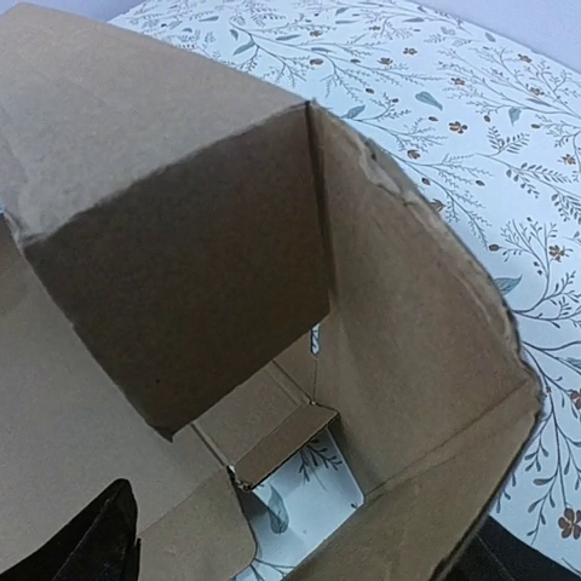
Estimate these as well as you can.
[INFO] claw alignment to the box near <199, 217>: 1.6 centimeters to the left, then 6.6 centimeters up
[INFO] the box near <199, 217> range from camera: 8.1 centimeters
